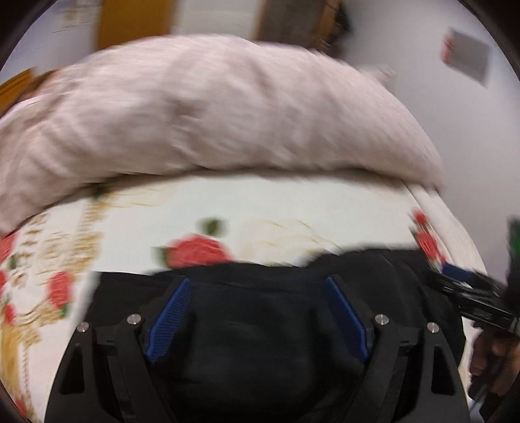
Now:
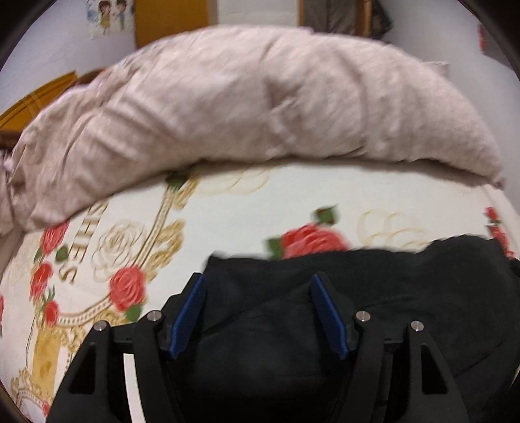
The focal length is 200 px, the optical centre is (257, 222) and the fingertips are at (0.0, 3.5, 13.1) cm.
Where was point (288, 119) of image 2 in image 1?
[191, 134]
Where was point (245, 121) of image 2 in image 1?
[151, 139]
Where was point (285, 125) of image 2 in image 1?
[188, 140]
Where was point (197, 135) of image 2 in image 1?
[111, 154]
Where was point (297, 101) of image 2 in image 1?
[200, 116]
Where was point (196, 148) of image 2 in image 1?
[112, 165]
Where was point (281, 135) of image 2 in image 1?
[185, 150]
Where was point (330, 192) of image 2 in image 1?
[228, 202]
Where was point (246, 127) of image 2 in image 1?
[152, 144]
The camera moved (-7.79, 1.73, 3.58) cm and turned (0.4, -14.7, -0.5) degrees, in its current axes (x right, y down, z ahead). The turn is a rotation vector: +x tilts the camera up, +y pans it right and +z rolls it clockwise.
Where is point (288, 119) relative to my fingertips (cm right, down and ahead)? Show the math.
In image 1: (191, 134)
Lens distortion: too large to triangulate
Estimated depth ~ 28.1 cm
Right of the camera ~ 4.8 cm
Down from the camera ~ -16.2 cm
Offset = (right, down, depth) - fingertips = (4.8, -16.2, 28.1) - (0.0, 3.5, 13.1) = (4.8, -19.7, 15.0) cm
Between the fingers? no
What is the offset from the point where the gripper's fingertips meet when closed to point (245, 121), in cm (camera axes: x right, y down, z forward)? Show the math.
In image 1: (151, 139)
Lens distortion: too large to triangulate
Estimated depth ~ 26.9 cm
Right of the camera ~ -1.8 cm
Down from the camera ~ -15.0 cm
Offset = (right, down, depth) - fingertips = (-1.8, -15.0, 26.9) - (0.0, 3.5, 13.1) = (-1.8, -18.5, 13.8) cm
Between the fingers? no
